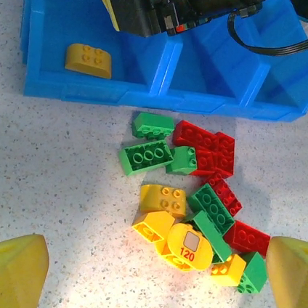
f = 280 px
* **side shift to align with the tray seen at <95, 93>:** left: 2.8 in
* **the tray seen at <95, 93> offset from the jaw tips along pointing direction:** 10.0 in
